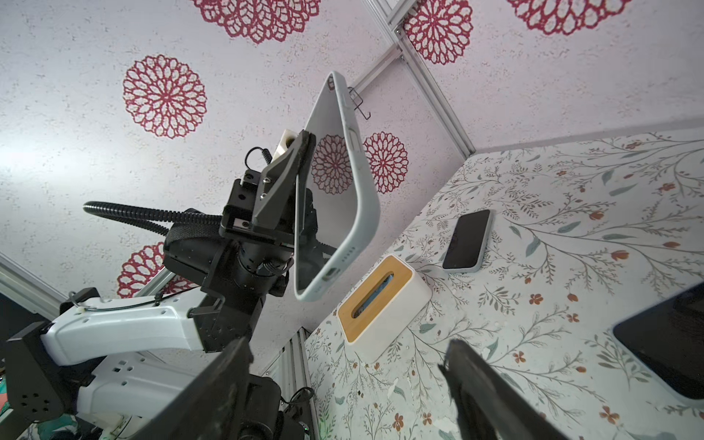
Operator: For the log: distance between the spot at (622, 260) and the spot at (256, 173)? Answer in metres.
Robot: Best guess: 0.442 metres.
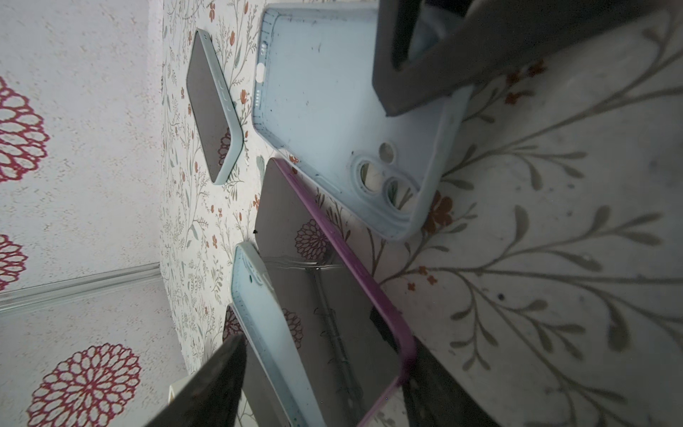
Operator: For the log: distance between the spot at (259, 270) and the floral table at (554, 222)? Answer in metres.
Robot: Best guess: 0.183 metres.
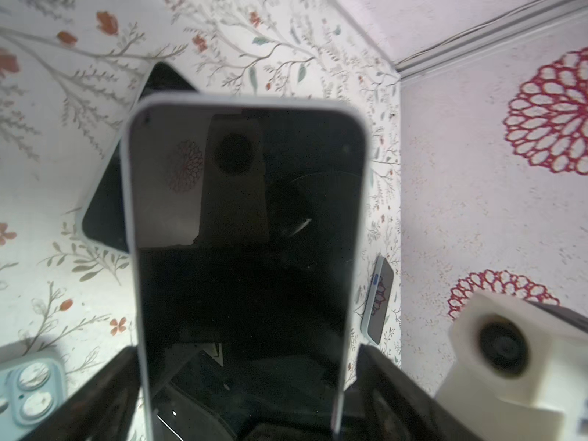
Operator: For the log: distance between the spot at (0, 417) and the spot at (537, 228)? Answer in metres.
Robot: Best guess: 0.761 metres.
